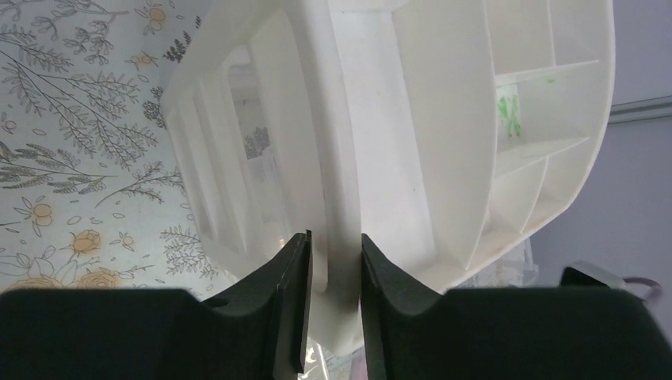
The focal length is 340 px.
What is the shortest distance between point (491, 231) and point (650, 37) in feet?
1.642

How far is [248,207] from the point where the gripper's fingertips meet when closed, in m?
0.078

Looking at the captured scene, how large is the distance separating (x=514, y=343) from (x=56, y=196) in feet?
1.114

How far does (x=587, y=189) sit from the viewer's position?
654 mm

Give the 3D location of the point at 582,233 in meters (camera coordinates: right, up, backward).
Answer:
(0.473, -0.076, -0.652)

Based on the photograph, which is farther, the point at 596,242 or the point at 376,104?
the point at 596,242

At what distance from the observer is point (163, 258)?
0.313 meters

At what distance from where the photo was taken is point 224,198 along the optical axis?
22.0 cm

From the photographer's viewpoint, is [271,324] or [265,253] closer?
[271,324]

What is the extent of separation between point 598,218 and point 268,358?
76.2 centimetres

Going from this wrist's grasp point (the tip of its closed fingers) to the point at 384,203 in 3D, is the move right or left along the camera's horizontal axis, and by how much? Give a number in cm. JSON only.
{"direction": "right", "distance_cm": 3.1}

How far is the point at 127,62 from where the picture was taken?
29.5cm

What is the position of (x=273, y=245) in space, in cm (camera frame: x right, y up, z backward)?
(-3.7, -3.0, -19.9)

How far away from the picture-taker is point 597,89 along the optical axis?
0.228 metres

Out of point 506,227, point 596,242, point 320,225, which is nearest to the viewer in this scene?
point 320,225

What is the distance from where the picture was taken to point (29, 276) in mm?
262

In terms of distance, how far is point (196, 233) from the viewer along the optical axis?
1.068ft

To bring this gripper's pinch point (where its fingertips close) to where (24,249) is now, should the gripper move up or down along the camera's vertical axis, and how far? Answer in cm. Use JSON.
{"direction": "down", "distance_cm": 2.4}

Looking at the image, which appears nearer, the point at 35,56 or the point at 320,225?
the point at 320,225

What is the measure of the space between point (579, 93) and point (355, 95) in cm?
16.1

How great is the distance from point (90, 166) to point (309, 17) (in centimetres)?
27.0

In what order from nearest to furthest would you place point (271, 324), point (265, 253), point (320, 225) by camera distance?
point (271, 324)
point (320, 225)
point (265, 253)

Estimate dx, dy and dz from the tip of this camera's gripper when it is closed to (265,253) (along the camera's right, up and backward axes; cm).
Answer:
(-4.1, -1.7, -5.4)

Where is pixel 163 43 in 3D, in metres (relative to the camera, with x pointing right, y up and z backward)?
(-0.160, 0.138, -0.310)

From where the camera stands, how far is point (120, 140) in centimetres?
29.3

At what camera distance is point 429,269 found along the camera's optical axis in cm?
21.5

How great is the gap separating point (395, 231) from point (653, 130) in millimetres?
648
